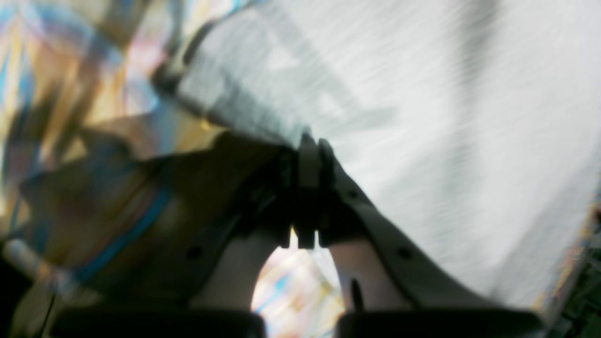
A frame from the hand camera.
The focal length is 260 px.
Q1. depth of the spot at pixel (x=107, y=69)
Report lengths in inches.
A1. 3.4 inches.

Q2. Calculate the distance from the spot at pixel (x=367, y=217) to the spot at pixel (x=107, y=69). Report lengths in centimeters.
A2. 9.9 centimeters.

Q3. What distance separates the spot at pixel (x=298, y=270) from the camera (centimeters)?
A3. 15.6 centimeters.

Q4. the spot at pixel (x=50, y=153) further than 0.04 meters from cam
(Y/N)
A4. Y.

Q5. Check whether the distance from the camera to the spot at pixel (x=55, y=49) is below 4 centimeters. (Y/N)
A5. N.

